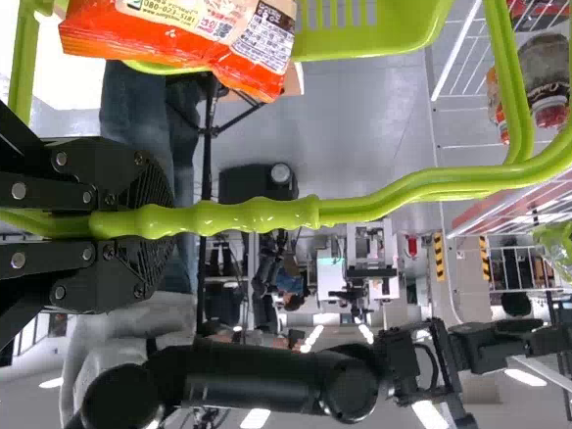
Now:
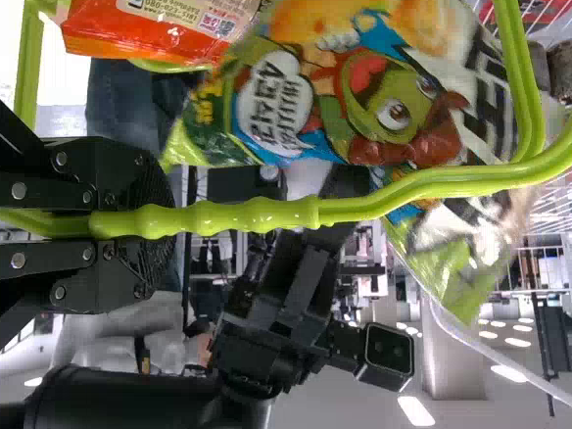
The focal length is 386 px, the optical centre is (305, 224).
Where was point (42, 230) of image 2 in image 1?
on the gripper
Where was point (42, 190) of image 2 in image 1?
on the gripper
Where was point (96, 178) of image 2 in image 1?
on the gripper
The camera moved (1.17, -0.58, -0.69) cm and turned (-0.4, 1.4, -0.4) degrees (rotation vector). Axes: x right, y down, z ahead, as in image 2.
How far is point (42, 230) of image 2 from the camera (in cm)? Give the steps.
Same point in image 1: it moves with the camera, so can't triangulate
Depth ≈ 13.5 cm
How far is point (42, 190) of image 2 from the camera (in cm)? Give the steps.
Same point in image 1: it moves with the camera, so can't triangulate
Depth ≈ 11.7 cm
